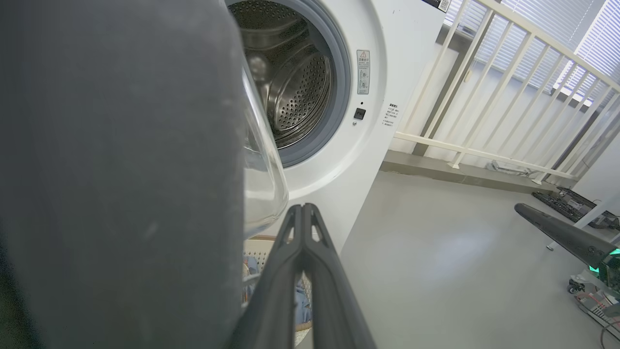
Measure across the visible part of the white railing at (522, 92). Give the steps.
Real size ≈ 72.0 cm
Endpoints: (489, 158), (551, 37)
Size in pixels = √((551 − 489)² + (158 − 37)²) = 136 px
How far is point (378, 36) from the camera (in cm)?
41.2
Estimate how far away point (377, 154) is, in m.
0.531
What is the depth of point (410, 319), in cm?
61.0
